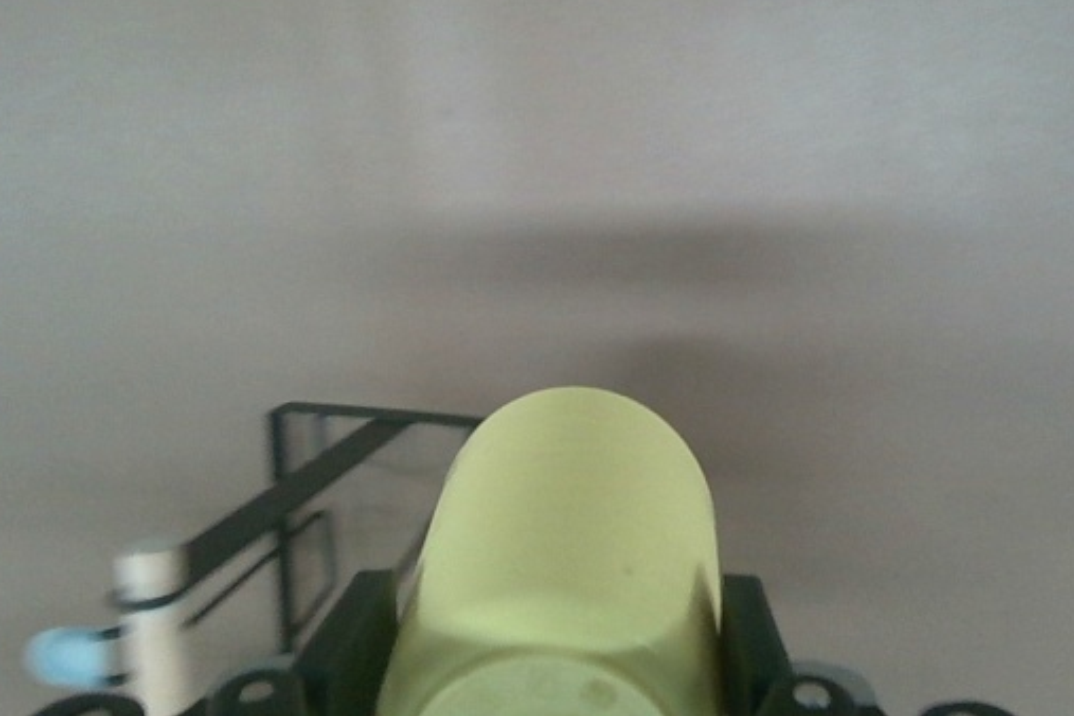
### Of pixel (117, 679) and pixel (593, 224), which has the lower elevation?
It's pixel (593, 224).

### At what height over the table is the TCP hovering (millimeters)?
The drop is 211 mm.

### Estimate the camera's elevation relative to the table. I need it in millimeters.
It's 358 mm up.

